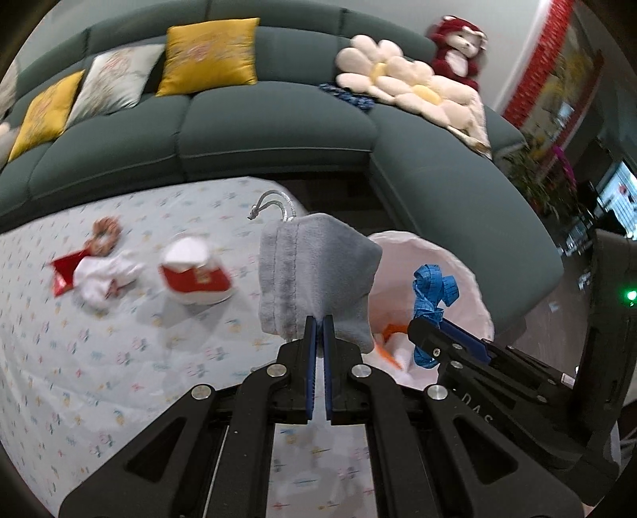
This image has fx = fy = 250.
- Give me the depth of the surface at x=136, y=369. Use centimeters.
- ~19.7cm
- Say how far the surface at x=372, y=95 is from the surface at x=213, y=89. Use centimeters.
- ~73.9cm
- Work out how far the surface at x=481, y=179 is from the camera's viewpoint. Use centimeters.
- ~71.7cm
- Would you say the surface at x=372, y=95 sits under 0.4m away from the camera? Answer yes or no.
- No
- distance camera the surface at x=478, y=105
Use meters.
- ~0.913m
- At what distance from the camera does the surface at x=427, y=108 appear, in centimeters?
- ~94.3cm
